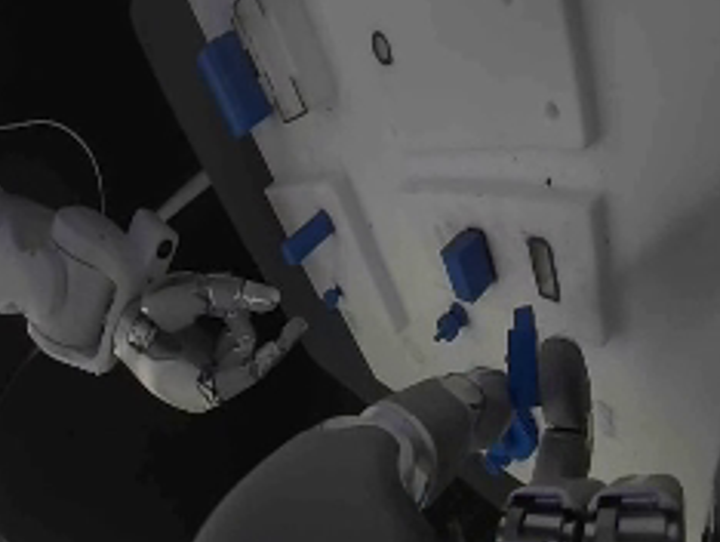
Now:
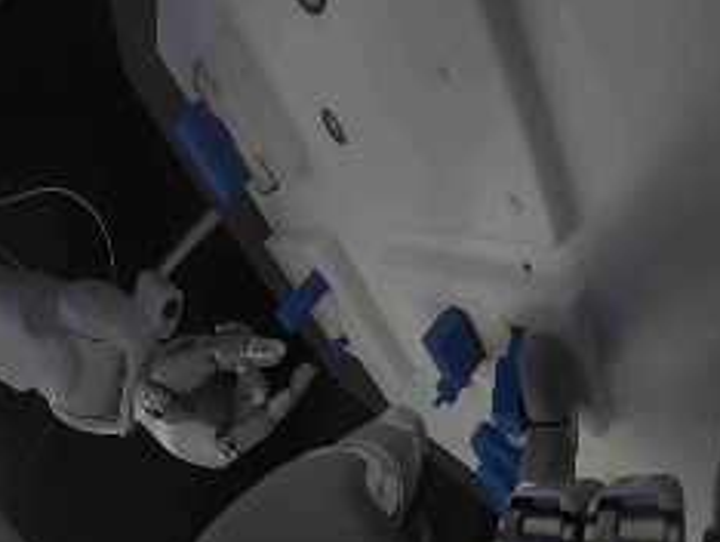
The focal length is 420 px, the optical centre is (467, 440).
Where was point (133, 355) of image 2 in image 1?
[123, 287]
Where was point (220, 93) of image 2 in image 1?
[264, 15]
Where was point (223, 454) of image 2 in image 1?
[205, 398]
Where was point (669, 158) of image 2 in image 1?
[682, 77]
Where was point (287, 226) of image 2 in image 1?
[294, 170]
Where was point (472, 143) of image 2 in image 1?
[521, 58]
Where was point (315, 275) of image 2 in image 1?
[320, 216]
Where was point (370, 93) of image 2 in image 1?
[430, 15]
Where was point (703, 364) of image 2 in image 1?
[700, 261]
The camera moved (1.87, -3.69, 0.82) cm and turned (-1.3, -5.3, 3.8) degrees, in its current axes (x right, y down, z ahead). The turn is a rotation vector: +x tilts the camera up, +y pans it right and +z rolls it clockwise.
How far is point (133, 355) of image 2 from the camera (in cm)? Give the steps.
In image 1: (123, 287)
Lens distortion: too large to triangulate
Depth by eye ≈ 31.6 cm
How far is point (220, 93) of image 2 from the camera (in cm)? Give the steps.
In image 1: (264, 15)
Lens distortion: too large to triangulate
Depth by eye ≈ 15.4 cm
